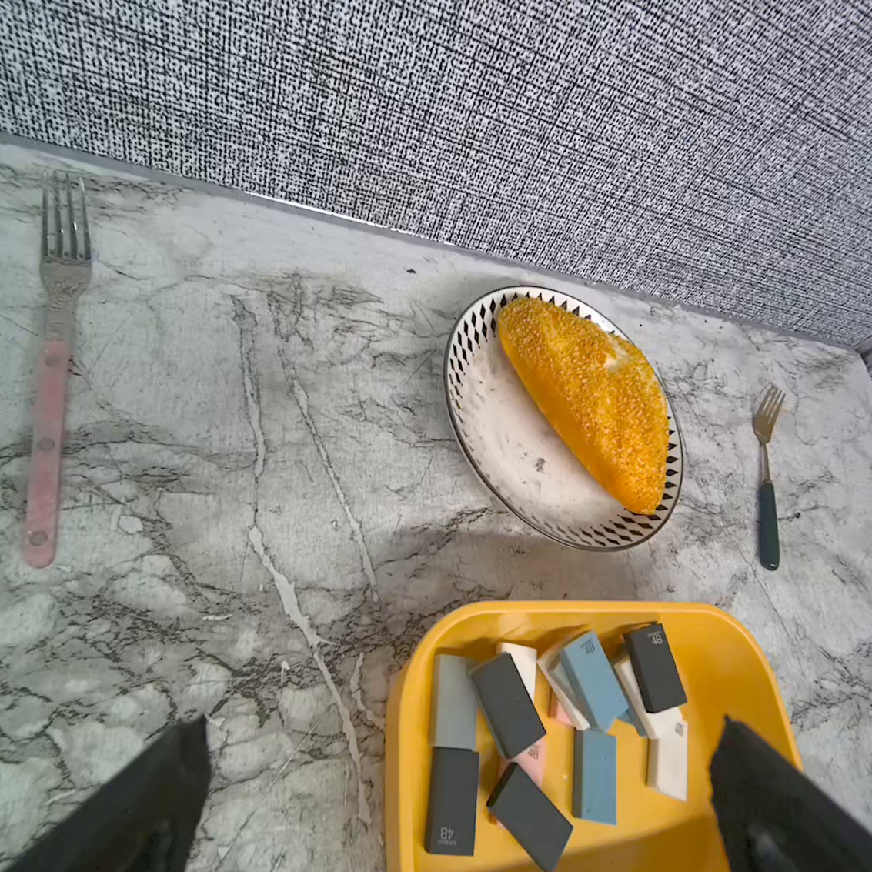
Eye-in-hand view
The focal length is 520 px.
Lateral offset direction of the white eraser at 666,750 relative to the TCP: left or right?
Right
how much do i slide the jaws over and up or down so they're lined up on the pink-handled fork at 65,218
Left: 22.9 centimeters, then up: 6.6 centimeters
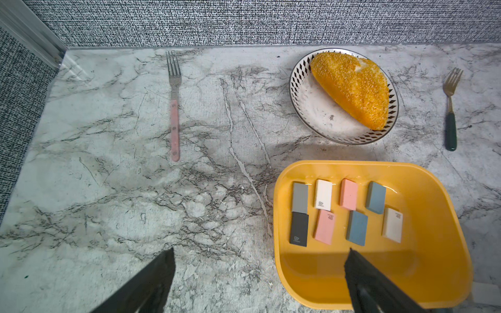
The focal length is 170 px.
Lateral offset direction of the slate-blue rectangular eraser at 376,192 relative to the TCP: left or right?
Right
